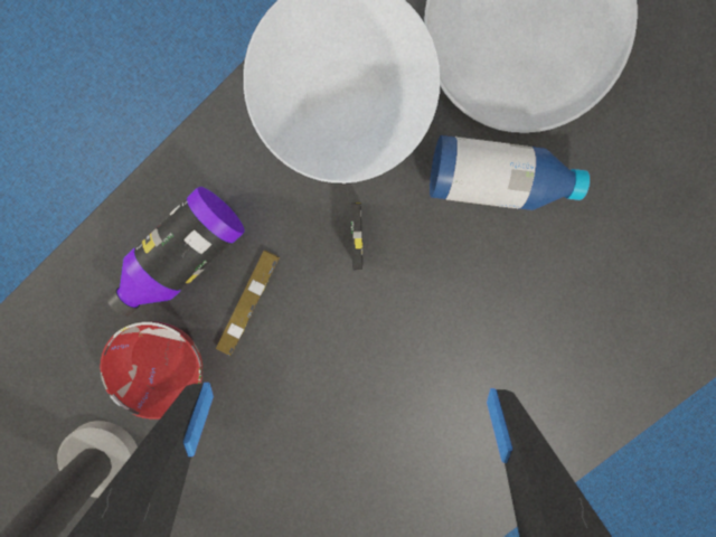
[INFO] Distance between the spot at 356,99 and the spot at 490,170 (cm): 16.2 centimeters
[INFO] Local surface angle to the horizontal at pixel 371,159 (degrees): 60°
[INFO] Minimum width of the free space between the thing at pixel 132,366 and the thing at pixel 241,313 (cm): 1.8 centimeters
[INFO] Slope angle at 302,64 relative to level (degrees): 54°
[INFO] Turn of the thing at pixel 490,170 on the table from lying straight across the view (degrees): 7°
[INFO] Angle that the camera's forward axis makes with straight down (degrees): 9°
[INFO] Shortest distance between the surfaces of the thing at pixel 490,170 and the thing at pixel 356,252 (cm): 7.3 centimeters
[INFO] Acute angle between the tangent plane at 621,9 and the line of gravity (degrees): 58°
